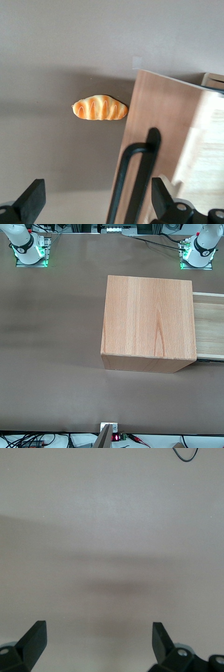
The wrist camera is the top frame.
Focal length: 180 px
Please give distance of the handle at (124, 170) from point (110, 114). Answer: 23.5 cm
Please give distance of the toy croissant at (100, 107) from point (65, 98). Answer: 8.7 cm
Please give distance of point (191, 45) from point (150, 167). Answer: 38.4 cm
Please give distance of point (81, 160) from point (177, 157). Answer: 37.1 cm
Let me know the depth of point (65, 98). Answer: 43.1 cm
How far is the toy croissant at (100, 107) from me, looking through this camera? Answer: 41.9 cm
